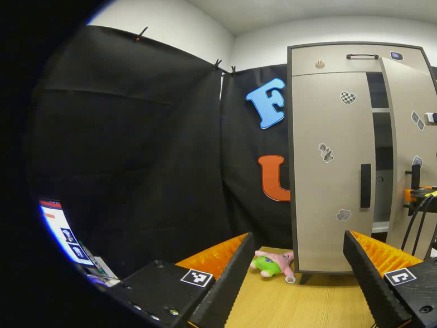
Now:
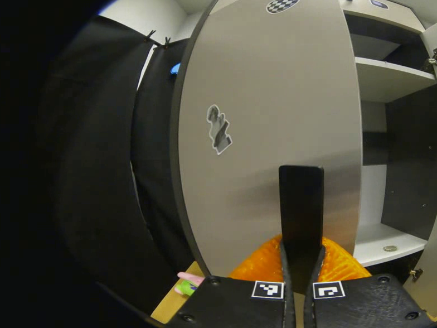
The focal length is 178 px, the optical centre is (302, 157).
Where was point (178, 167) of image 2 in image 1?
[294, 171]
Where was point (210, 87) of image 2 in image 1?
[309, 132]
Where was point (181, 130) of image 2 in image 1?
[296, 153]
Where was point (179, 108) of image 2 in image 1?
[293, 142]
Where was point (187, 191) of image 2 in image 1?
[298, 183]
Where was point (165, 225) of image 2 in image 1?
[243, 216]
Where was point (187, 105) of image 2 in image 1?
[298, 141]
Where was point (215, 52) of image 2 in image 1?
[308, 111]
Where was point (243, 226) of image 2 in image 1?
[326, 200]
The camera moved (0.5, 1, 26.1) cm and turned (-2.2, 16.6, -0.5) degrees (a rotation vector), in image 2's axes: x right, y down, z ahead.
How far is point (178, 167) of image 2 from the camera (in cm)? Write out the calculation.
In image 1: (294, 171)
Lens distortion: too large to triangulate
Depth ~ 19.4 cm
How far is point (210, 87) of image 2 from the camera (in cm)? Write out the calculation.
In image 1: (309, 132)
Lens distortion: too large to triangulate
Depth ~ 19.4 cm
